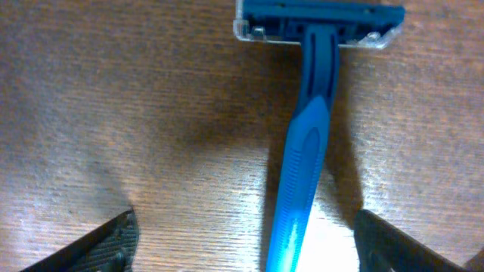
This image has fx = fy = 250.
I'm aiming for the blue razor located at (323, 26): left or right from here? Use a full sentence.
With respect to the fingers, the blue razor located at (323, 26) is located on the right.
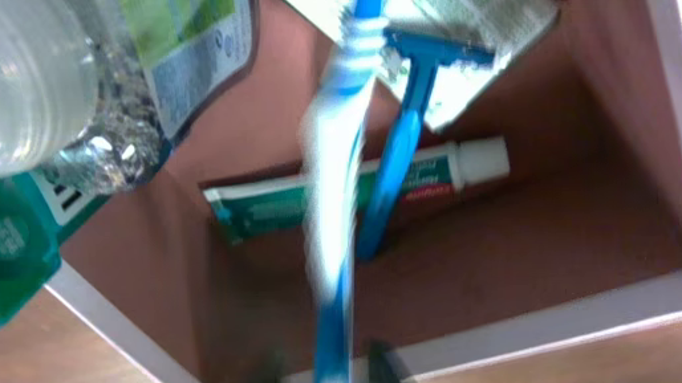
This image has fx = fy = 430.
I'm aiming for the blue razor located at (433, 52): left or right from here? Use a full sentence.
With respect to the fingers, the blue razor located at (433, 52) is located on the right.
